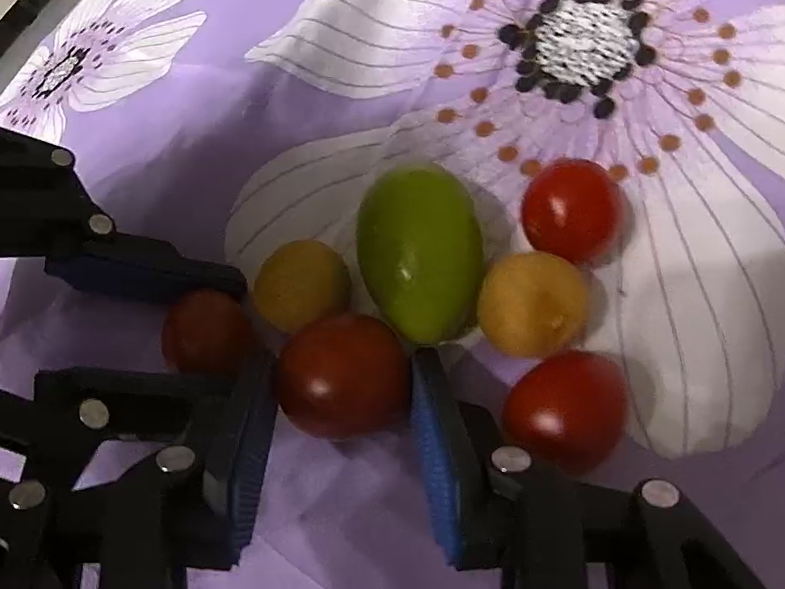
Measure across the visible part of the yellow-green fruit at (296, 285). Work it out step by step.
Actual span ≈ 2.7 cm
Opposite edges: (253, 304), (345, 265)
Span in pixels = sqrt((345 - 253)^2 + (304 - 265)^2) = 100 px
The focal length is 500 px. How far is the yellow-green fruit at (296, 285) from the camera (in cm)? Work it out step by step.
Distance from the camera = focal length * actual span / span in pixels = 500 * 2.7 / 100 = 13.5 cm
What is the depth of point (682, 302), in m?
0.107
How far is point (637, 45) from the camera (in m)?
0.129
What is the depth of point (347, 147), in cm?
16.1
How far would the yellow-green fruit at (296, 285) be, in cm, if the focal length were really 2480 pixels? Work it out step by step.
Distance from the camera = focal length * actual span / span in pixels = 2480 * 2.7 / 100 = 67.0 cm
